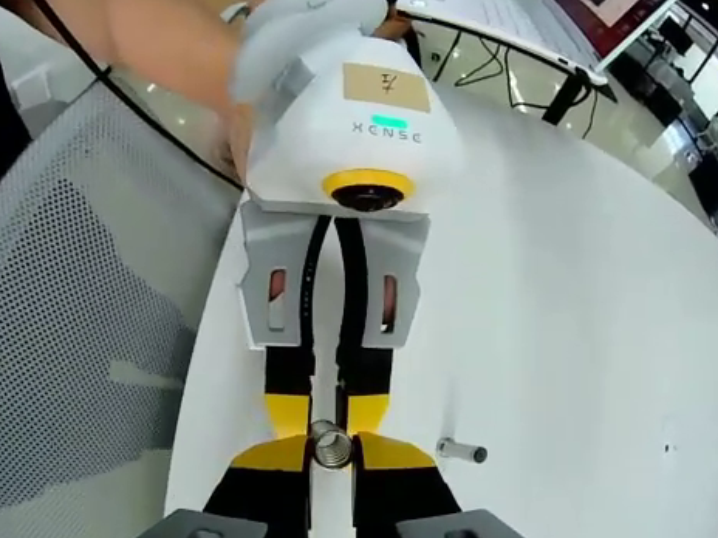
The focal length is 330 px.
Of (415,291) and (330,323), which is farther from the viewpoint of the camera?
(330,323)

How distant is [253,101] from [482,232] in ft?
0.90

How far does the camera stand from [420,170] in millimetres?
85

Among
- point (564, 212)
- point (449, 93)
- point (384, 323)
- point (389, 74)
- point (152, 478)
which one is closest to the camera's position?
point (389, 74)

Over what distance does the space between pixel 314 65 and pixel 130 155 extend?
18.6 centimetres

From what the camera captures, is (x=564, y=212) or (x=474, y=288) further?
(x=564, y=212)

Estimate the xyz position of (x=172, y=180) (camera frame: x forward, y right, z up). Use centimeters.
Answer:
(22.6, -14.6, 7.5)

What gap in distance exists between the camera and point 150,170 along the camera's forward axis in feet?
0.67

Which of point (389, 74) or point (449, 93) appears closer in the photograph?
point (389, 74)

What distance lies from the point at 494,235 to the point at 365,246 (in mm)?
223

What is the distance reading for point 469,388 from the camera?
0.814ft

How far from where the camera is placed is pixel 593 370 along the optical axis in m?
0.27

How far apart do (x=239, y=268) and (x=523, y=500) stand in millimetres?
328

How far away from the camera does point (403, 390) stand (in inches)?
9.46

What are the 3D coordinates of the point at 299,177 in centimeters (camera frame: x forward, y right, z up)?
(9.3, -1.7, 2.7)

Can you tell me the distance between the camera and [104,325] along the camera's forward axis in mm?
174

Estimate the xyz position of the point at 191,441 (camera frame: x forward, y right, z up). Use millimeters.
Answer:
(198, -124, -130)

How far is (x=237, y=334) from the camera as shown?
0.24 metres

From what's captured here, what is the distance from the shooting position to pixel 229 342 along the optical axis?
9.30 inches

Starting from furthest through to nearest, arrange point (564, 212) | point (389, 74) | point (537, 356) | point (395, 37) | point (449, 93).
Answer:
point (395, 37)
point (449, 93)
point (564, 212)
point (537, 356)
point (389, 74)

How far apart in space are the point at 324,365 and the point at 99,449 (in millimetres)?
190

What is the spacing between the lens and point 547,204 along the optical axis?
354 mm

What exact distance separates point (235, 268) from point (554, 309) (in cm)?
31.0
